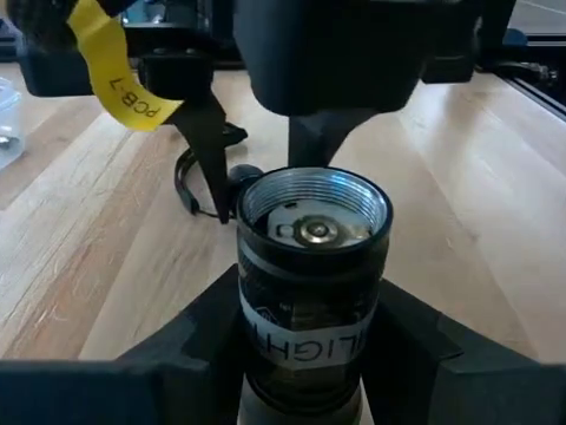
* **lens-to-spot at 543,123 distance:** 0.321 metres
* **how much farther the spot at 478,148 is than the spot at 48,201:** 0.060 metres
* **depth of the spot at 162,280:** 0.180 metres
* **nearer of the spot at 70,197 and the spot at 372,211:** The spot at 372,211
